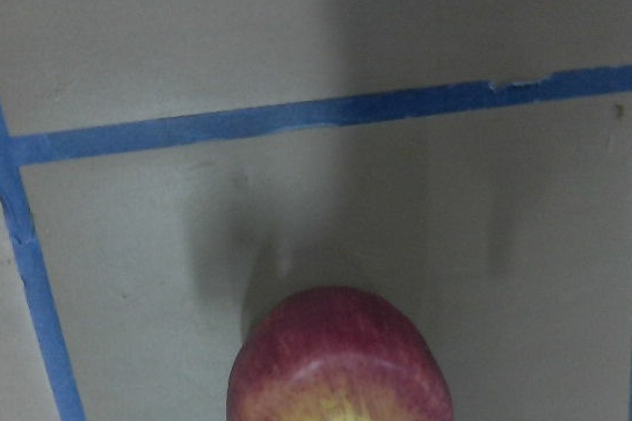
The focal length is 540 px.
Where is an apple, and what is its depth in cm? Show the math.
Position in the image: (340, 407)
Opposite edges: (227, 410), (451, 410)
Apparent size = 451 − 227 = 224 px
Actual size ≈ 6.9 cm
Depth = focal length × actual size / apparent size = 540 × 6.9 / 224 = 16.6 cm
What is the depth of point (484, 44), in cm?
18.5
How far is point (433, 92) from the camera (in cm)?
18.8
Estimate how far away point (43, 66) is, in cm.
17.6
